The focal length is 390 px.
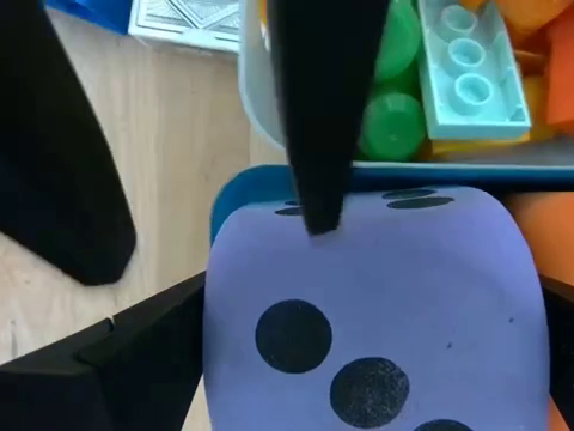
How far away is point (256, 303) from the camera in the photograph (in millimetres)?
79

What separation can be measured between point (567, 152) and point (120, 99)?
207 millimetres

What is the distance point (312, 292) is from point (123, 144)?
166mm

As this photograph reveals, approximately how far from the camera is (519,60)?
0.457ft

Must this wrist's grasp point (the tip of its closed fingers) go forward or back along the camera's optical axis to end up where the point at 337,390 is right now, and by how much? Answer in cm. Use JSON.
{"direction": "back", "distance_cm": 3.2}

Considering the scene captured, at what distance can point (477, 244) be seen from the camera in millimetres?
74

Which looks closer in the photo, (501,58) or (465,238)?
(465,238)

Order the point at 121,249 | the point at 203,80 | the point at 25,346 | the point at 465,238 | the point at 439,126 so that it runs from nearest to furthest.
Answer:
the point at 121,249
the point at 465,238
the point at 439,126
the point at 203,80
the point at 25,346

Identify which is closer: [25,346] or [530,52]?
[530,52]

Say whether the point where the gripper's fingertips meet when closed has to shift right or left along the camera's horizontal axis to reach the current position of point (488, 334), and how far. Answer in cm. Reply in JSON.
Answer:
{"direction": "right", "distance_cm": 1.7}

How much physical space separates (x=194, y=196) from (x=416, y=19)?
129mm

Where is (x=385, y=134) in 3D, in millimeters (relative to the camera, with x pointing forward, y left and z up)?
(138, -36, 29)

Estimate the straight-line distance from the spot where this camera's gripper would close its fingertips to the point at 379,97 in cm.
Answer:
7.1

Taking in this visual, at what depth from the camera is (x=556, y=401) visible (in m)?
0.080

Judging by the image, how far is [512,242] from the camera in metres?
0.076

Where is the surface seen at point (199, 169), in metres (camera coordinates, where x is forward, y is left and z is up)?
(0.200, 0.043, 0.023)

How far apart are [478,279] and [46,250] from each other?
0.230 feet

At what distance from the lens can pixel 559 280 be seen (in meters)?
0.095

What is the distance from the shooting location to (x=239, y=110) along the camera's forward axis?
196mm

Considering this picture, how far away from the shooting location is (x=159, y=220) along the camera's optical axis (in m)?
0.204

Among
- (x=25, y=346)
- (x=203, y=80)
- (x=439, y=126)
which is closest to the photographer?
(x=439, y=126)

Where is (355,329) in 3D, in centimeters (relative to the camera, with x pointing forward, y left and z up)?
(7.5, -1.4, -2.2)

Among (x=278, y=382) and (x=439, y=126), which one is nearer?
(x=278, y=382)

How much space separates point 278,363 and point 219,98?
152 millimetres

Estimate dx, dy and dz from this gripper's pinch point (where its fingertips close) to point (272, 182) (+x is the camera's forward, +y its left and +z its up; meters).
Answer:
(0.004, 0.026, 0.029)

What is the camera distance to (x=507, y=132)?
0.126 m

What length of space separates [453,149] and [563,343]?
0.259 ft
